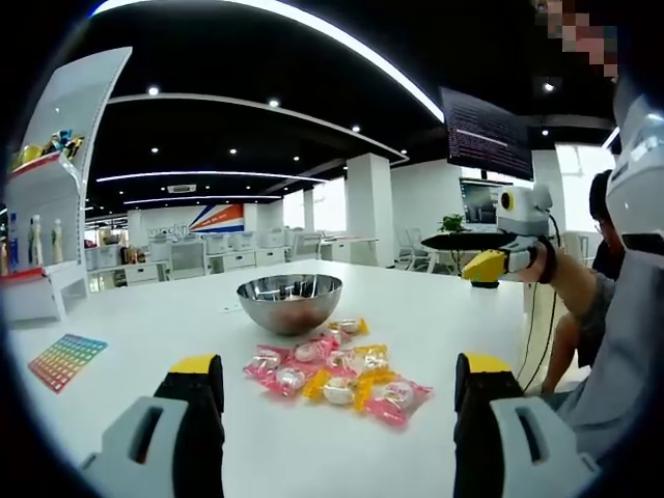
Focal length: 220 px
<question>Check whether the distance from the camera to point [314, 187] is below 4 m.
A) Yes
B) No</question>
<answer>B</answer>
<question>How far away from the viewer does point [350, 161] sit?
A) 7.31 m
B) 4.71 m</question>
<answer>B</answer>
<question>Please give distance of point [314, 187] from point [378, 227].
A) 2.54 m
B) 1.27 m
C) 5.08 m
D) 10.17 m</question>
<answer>A</answer>
